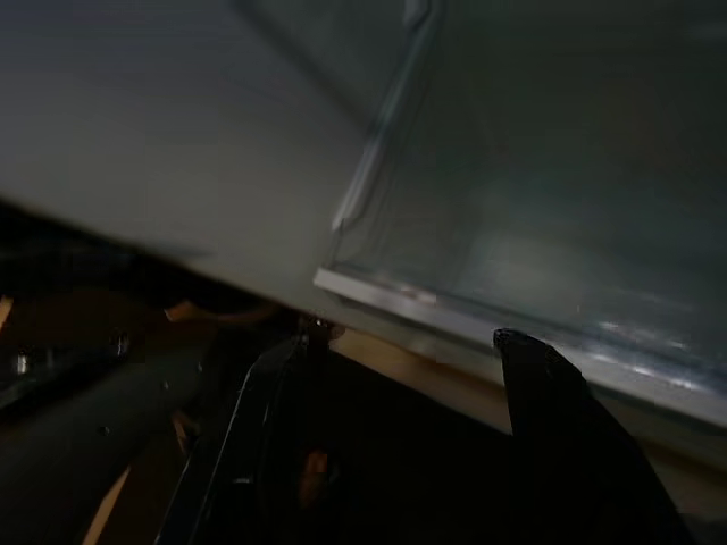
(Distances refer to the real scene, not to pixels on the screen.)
The spot at (x=512, y=413) lies at a distance from the spot at (x=384, y=196) of about 30.6 cm.
The spot at (x=144, y=392) appears at a camera distance of 30.9 cm.
The segment joining the spot at (x=359, y=152) and the spot at (x=374, y=141) has a length of 1.7 cm.
Taking the spot at (x=512, y=413) as the reference, the spot at (x=100, y=483) is farther away by 17.2 cm.
Of the two, the spot at (x=374, y=141) and the spot at (x=482, y=276), the farther is the spot at (x=482, y=276).
From the viewpoint of this photo, the spot at (x=359, y=152) is 34.1 cm away.
The spot at (x=384, y=196) is at a depth of 38.4 cm.
